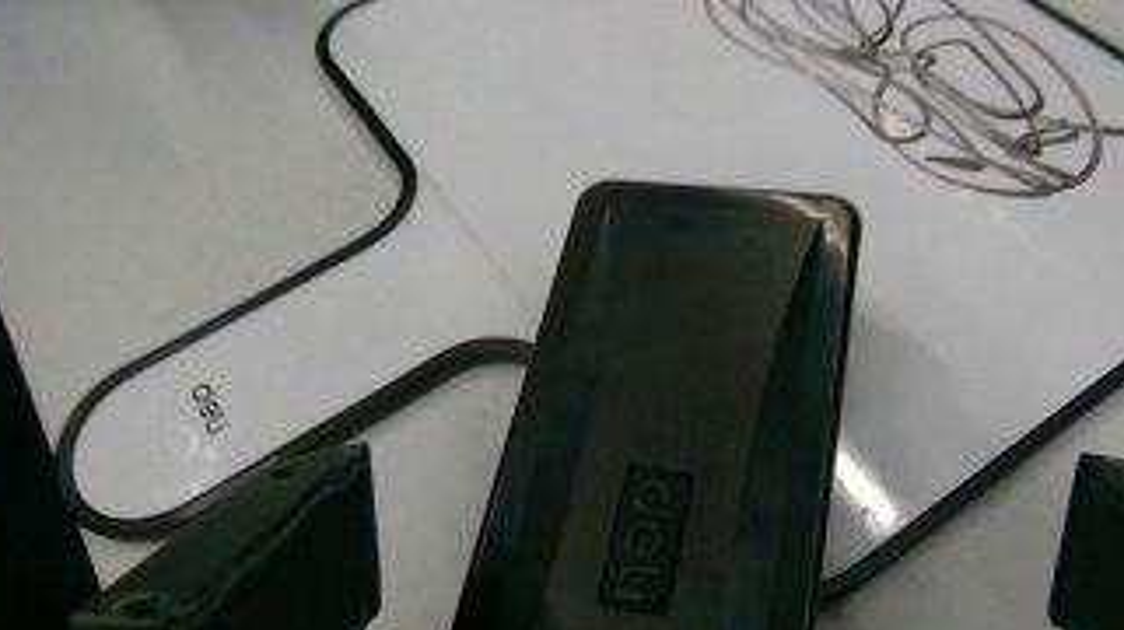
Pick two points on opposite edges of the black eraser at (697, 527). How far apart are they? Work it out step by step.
Physical size ≈ 4.7 cm
Edges: (491, 502), (821, 543)
Apparent size = √((821 - 491)² + (543 - 502)²) = 333 px
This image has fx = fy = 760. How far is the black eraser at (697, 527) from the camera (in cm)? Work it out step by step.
Depth = focal length × physical size / apparent size = 760 × 4.7 / 333 = 10.7 cm
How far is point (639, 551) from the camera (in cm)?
10.5
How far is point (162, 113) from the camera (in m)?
0.201
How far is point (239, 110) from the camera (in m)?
0.200
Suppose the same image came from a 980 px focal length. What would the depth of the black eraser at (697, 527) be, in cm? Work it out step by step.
Depth = focal length × physical size / apparent size = 980 × 4.7 / 333 = 13.8 cm
